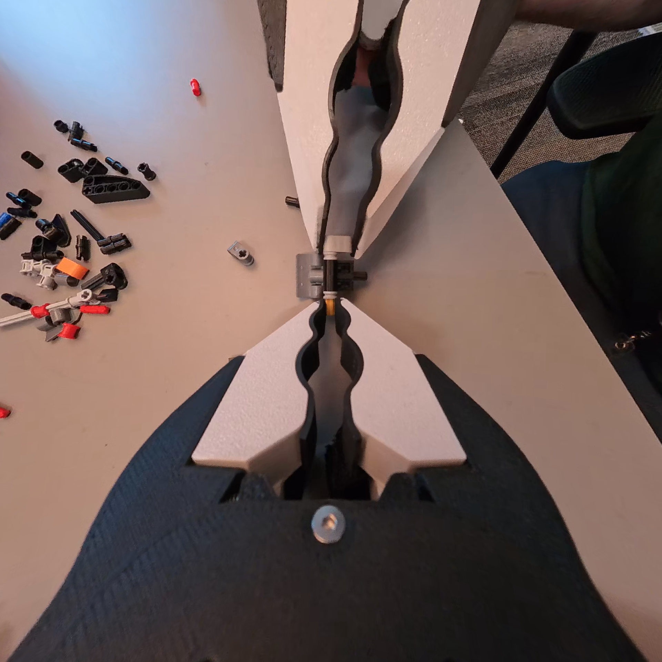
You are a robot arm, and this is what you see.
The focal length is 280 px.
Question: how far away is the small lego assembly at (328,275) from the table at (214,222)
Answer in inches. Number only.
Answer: 3.5

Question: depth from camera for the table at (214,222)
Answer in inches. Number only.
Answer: 6.9

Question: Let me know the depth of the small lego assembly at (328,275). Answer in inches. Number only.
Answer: 5.7

